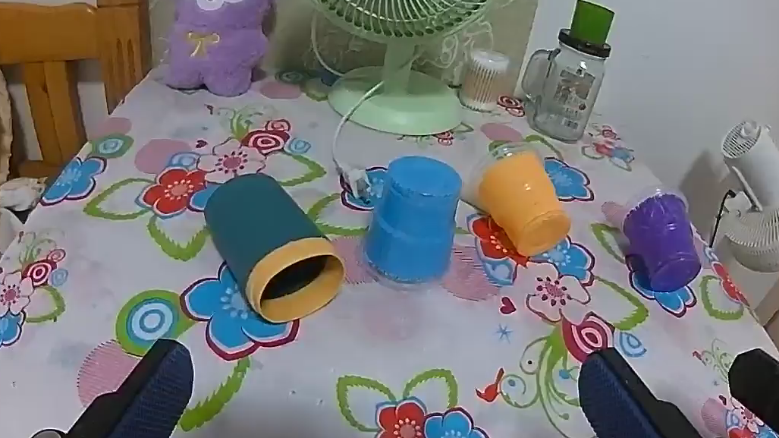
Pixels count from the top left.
What's the camera's distance to the orange cup at (513, 188)? No need to be exact.
Answer:
Roughly 384mm from the viewpoint.
Estimate the distance between the camera and the purple cup at (657, 229). No need to be exact.
Answer:
About 367mm.
For my lab report, what is the width of the blue cup at (408, 243)? No need to be exact.
Answer:
My estimate is 57mm.
